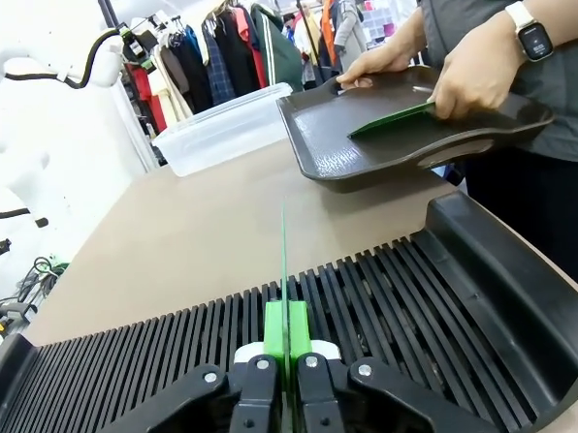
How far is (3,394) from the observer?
0.721 feet

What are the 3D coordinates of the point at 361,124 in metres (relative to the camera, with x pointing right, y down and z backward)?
(0.093, -0.119, -0.435)

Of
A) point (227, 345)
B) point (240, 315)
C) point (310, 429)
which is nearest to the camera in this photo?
point (310, 429)

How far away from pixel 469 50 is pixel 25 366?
0.580 metres

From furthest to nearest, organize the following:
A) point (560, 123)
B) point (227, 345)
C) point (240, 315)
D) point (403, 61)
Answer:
point (403, 61), point (560, 123), point (240, 315), point (227, 345)

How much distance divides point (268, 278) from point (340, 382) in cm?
21.7

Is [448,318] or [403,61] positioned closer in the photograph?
[448,318]

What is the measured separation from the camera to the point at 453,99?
33.7 cm

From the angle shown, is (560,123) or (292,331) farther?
(560,123)

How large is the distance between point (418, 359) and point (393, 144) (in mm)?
249

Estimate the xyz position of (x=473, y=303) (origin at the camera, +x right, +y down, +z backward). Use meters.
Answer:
(0.114, 0.053, -0.190)

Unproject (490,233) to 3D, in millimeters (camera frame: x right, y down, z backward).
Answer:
(133, 11, -204)

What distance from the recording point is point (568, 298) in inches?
5.38

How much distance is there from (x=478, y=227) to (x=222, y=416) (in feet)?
0.652

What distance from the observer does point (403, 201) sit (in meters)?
0.357

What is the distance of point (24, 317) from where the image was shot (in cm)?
65.3

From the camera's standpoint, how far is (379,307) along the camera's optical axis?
0.221 m

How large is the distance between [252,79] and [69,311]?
1.657m

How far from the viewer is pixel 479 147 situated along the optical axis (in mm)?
300

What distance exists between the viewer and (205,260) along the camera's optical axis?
1.265ft

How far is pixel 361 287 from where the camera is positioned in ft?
0.799

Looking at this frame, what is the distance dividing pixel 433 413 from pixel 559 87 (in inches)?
16.88

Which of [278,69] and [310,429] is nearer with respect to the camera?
[310,429]
